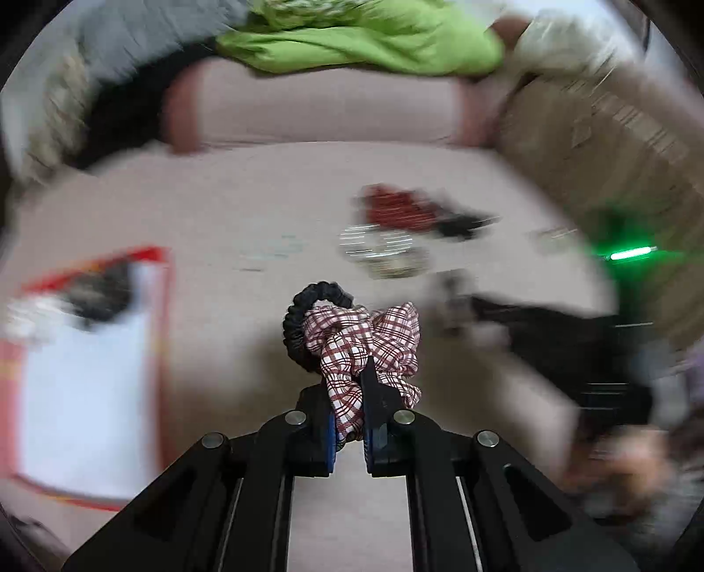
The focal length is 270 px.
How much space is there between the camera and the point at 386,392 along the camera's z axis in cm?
9.4

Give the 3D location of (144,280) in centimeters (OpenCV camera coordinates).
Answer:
(-23.5, -1.5, 24.4)

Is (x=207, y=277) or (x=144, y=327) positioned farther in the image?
(x=207, y=277)

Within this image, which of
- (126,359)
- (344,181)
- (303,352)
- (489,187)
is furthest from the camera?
(489,187)

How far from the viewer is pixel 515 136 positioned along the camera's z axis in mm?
539

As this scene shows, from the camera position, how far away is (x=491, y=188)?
46.7cm

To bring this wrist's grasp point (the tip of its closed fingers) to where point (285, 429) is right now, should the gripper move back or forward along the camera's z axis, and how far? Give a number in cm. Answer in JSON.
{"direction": "back", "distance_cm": 5.9}

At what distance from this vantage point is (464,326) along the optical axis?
265 millimetres

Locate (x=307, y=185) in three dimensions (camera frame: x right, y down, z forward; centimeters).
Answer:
(-6.6, -16.8, 39.0)

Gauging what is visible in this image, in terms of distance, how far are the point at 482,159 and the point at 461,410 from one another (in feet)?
2.035

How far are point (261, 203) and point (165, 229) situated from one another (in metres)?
0.144

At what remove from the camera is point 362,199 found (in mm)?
380

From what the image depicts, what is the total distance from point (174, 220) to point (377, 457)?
39.0 cm

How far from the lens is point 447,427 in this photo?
19.8cm

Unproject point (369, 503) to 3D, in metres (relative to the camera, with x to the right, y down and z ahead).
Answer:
(0.014, 0.154, 0.156)

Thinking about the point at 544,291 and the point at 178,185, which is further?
the point at 178,185

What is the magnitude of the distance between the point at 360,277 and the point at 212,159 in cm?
39.9

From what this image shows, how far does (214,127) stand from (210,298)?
1.449ft

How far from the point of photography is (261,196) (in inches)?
14.26

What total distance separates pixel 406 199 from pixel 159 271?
32.9 cm

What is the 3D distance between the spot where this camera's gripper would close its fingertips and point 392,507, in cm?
13.1

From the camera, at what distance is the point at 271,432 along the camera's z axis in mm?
69

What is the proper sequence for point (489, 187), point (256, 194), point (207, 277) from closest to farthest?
1. point (207, 277)
2. point (256, 194)
3. point (489, 187)

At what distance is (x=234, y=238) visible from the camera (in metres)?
0.305

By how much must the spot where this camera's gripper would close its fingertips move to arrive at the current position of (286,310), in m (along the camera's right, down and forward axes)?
(-0.061, -0.019, 0.125)

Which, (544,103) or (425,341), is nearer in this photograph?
(425,341)

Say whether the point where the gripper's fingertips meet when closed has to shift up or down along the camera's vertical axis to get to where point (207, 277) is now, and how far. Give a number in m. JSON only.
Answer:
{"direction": "up", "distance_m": 0.052}
